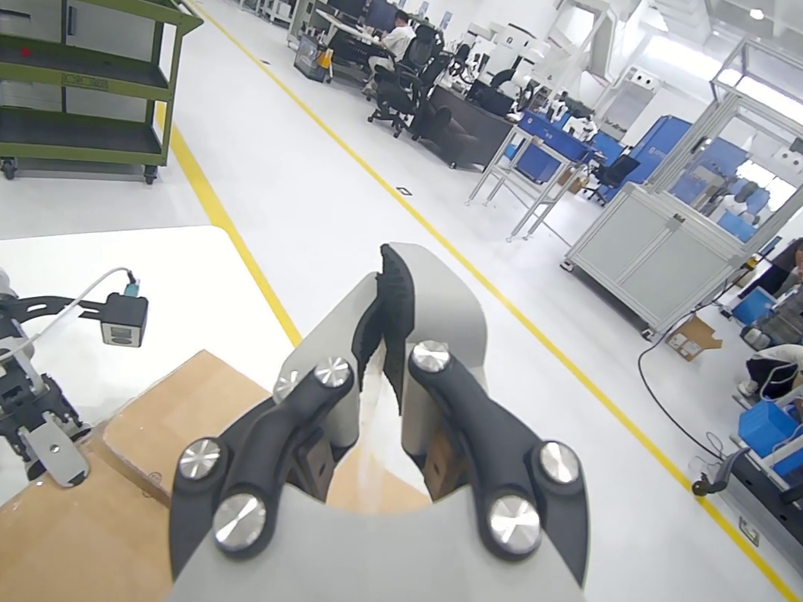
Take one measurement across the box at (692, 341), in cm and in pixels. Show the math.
Physical size ≈ 28.4 cm
Edge pixels: (679, 353), (711, 327)
Apparent size = √((711 - 679)² + (353 - 327)²) = 41 px
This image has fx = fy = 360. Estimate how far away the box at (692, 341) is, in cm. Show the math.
Depth = focal length · physical size / apparent size = 360 · 28.4 / 41 = 249.4 cm
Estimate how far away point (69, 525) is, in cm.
22.2
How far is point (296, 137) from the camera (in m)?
2.624
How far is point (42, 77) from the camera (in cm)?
116.2
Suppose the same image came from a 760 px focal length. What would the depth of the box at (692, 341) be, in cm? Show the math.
Depth = focal length · physical size / apparent size = 760 · 28.4 / 41 = 526.4 cm
